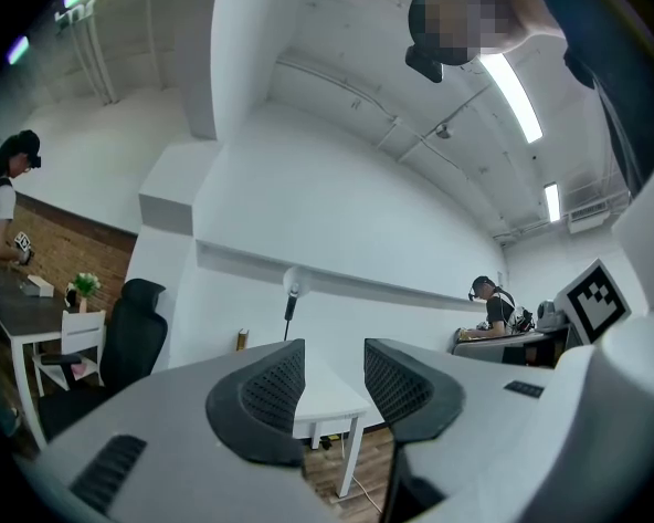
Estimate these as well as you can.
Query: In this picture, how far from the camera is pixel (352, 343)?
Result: Around 130.9 centimeters.
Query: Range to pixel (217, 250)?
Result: 107.6 centimeters.
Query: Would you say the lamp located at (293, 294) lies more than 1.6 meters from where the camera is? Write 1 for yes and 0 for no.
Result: 0
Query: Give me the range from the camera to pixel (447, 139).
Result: Roughly 133.1 centimeters.
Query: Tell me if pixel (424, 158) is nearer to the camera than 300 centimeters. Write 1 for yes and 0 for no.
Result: 1
